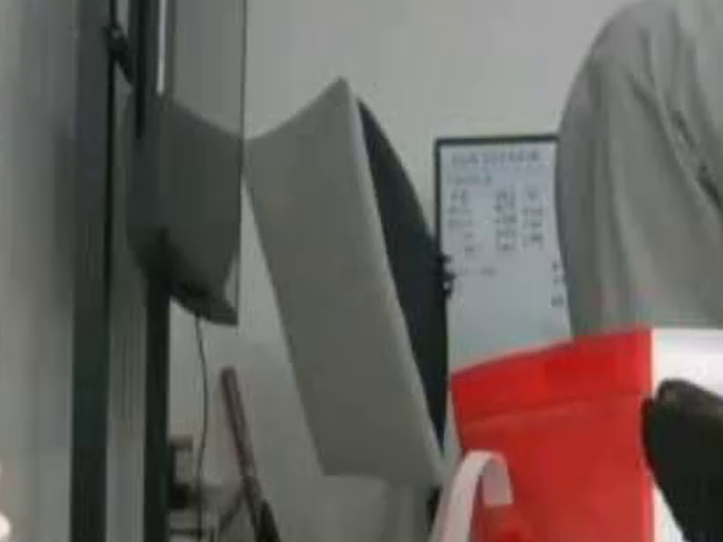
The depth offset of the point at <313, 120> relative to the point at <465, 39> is -1.24 m.
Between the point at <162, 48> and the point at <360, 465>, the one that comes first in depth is the point at <162, 48>.
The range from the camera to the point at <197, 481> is 2.18 m.
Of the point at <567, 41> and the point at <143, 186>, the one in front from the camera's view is the point at <143, 186>.
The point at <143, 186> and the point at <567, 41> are 2.51 m apart.
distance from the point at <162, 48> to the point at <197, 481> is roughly 1.41 m
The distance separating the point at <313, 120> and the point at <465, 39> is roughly 1.37 m.
